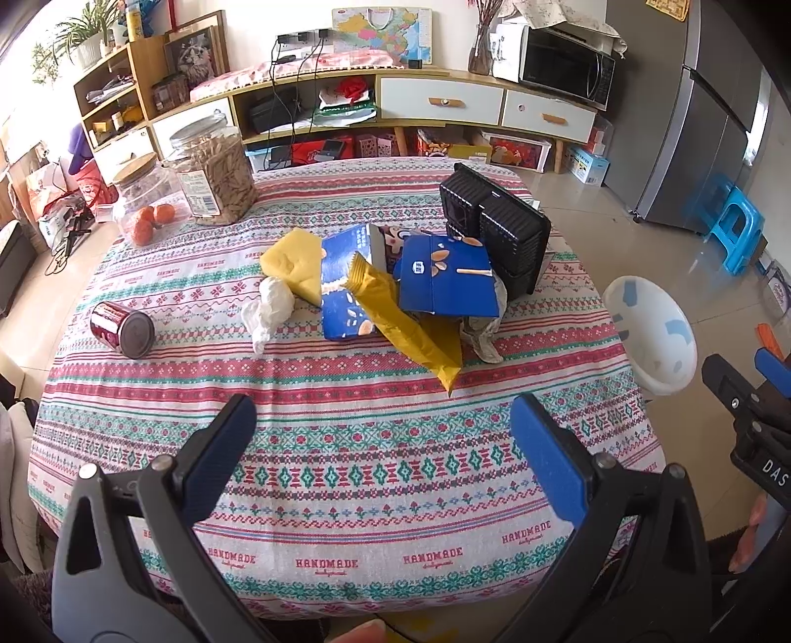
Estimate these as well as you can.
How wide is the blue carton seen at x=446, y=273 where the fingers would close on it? I'd say 2.8 inches.
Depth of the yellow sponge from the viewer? The yellow sponge sits about 11.5 inches away.
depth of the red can About 9.3 inches from the camera.
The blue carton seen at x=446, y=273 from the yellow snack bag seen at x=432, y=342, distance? Roughly 2.1 inches.
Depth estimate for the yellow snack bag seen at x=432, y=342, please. Approximately 8.1 inches.
